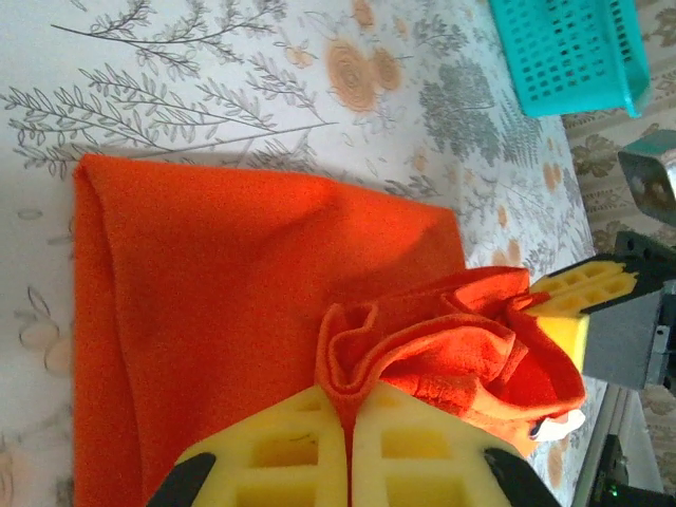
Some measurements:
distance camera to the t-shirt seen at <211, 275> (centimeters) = 15.8
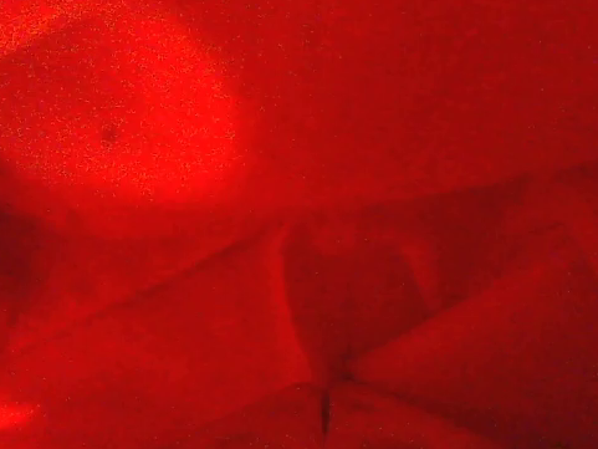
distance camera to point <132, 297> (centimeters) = 10.3
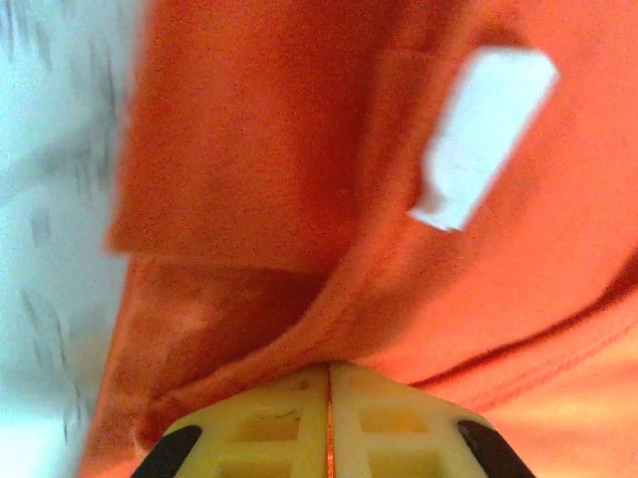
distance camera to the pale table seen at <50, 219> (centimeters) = 7.0
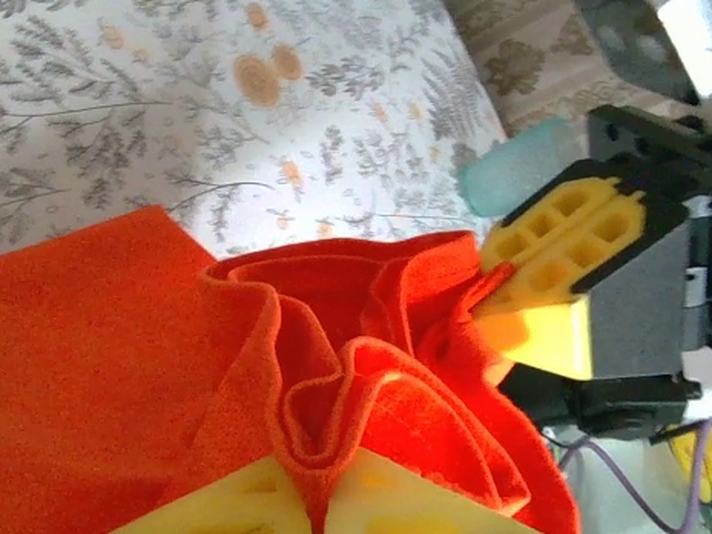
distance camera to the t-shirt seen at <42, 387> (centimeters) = 22.8
